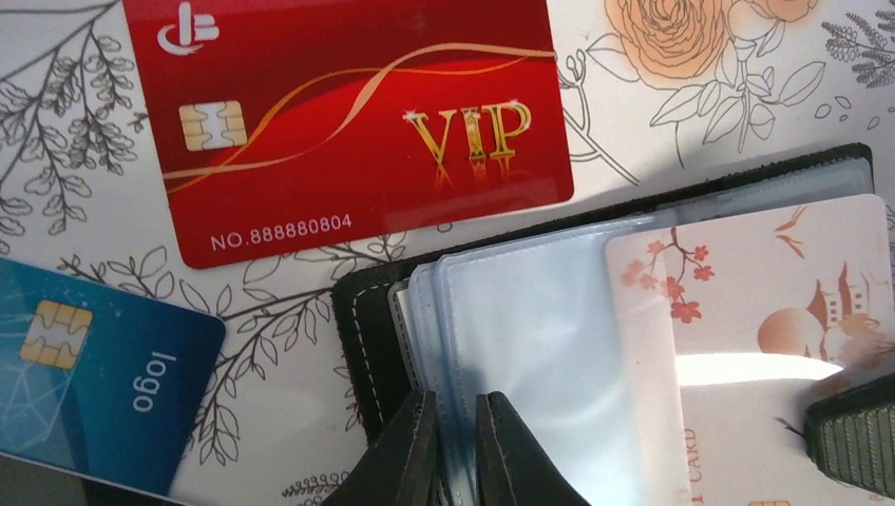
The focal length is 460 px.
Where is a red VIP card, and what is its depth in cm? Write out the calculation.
Location: (356, 116)
Edge pixels: (154, 136), (555, 61)
Apparent span = sqrt((555 - 154)**2 + (136 - 61)**2) = 408 px
True span ~ 8.6 cm
Distance from the camera = focal length * true span / apparent span = 460 * 8.6 / 408 = 9.7 cm
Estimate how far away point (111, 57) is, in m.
0.082
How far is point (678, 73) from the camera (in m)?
0.117
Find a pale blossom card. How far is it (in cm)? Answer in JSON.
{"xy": [762, 285], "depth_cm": 9.6}
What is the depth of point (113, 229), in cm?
8.3
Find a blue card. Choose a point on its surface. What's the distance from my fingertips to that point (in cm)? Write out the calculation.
Where the fingertips would meet: pixel (458, 416), depth ~ 9.5 cm
Blue card: pixel (110, 352), depth ~ 8.3 cm
Forward = object depth - fingertip depth = 8.3 - 9.5 = -1.2 cm
Right of the fingertips ~ -6.4 cm
Down from the fingertips ~ -1.6 cm
Straight-line distance = sqrt(forward**2 + right**2 + down**2) = sqrt((-1.2)**2 + (-6.4)**2 + (-1.6)**2) = 6.7 cm
